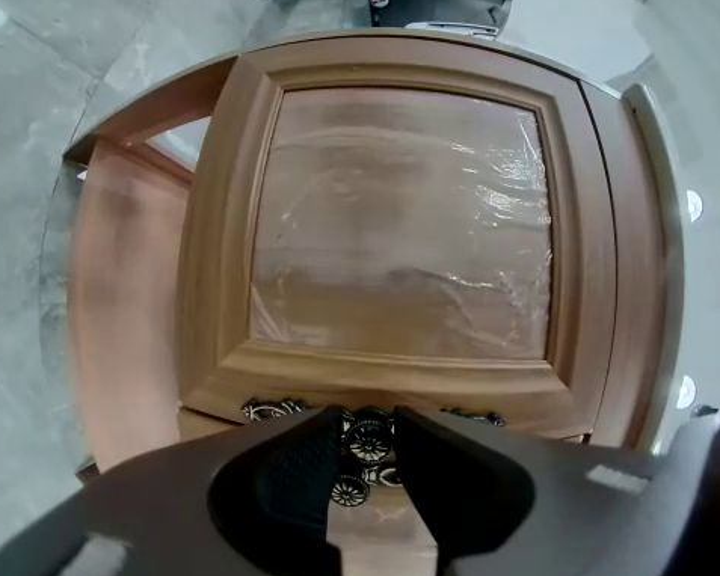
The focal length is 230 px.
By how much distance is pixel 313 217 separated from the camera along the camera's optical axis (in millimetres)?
112

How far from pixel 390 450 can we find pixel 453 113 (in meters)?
0.185

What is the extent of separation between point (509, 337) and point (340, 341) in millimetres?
86

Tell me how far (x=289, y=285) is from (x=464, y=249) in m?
0.089

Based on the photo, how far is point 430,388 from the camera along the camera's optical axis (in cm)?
10.0

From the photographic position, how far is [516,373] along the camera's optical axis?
98 millimetres

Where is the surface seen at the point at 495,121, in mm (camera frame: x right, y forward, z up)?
(80, 106, 101)

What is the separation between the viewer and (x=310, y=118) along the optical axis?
115 mm

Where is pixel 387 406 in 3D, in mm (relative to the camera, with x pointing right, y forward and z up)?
(13, 100, -57)

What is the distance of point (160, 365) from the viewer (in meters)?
0.312

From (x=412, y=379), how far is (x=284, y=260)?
0.285 feet

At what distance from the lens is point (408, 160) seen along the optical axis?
0.357 ft

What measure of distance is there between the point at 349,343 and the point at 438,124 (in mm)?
129

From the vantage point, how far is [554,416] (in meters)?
0.092

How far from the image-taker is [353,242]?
0.359ft

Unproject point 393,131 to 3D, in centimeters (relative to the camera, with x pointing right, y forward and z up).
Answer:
(1.8, 11.0, 8.6)

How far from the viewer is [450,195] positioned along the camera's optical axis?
106mm

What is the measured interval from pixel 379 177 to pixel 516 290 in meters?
0.091
